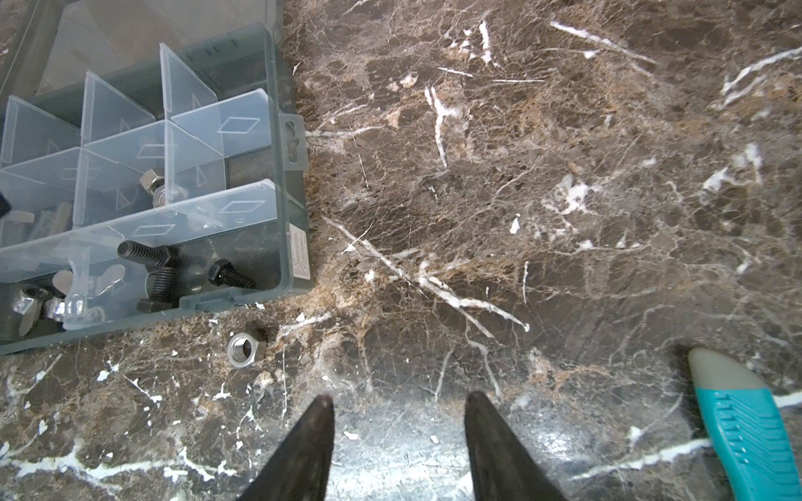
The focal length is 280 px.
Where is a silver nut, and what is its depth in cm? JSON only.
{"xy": [246, 350], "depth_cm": 22.0}
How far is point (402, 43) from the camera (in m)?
0.252
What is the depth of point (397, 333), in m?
0.205
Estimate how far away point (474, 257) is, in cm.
20.6
